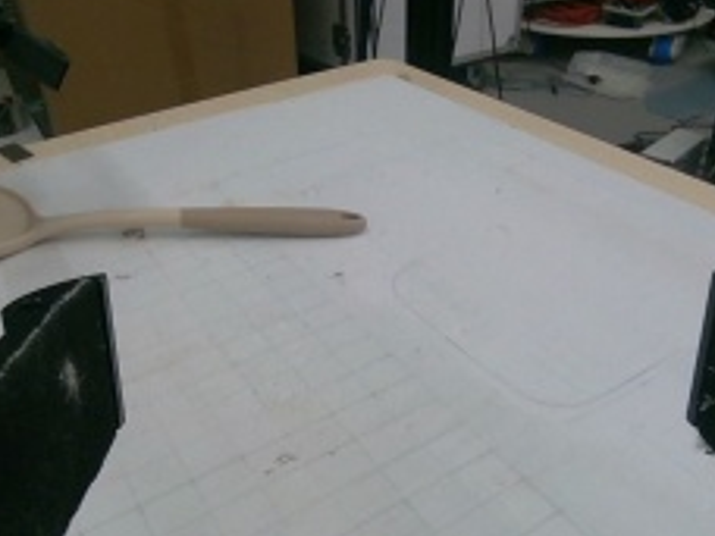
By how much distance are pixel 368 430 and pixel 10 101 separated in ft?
7.61

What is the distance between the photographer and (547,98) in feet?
8.84

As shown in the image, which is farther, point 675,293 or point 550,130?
point 550,130

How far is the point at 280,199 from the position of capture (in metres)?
0.51

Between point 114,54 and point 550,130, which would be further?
point 114,54

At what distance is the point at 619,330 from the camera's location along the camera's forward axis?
36.8 cm

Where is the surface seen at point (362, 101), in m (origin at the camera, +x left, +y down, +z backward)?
(-0.004, -0.166, -0.687)

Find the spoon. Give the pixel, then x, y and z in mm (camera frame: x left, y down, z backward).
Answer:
(92, 220), at (187, -33, -474)

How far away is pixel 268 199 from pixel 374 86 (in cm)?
26.4

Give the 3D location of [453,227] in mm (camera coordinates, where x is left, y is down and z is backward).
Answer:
(-64, -28, -467)

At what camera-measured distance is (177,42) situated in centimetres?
194.5

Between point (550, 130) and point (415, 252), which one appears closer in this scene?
point (415, 252)

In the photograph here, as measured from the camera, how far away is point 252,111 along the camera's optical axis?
67.9cm

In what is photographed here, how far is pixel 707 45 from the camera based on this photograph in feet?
10.41

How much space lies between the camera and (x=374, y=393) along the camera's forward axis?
0.33 m

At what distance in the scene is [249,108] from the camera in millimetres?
685

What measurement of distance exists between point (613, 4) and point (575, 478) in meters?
3.26

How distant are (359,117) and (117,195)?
24.0 centimetres
